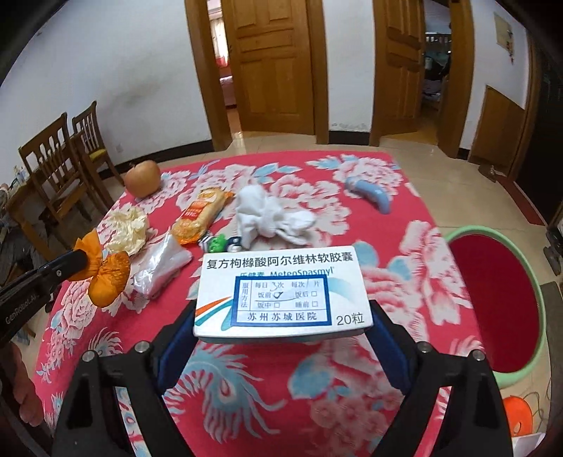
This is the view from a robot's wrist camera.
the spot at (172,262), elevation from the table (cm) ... 1.7
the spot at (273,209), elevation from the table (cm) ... 3.6
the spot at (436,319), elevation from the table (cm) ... 0.0
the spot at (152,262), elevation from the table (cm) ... 3.0
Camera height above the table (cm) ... 16.9
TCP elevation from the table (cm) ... 4.9
